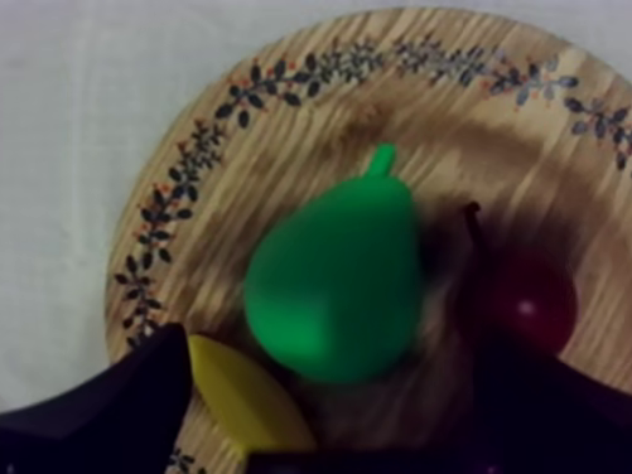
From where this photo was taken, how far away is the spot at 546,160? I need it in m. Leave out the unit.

0.195

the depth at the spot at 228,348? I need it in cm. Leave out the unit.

22.3

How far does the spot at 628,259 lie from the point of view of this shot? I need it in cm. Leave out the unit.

19.0

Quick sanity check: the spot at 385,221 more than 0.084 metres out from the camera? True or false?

true

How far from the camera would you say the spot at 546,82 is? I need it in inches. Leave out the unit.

7.4

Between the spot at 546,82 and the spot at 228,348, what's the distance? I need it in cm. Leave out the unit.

18.8

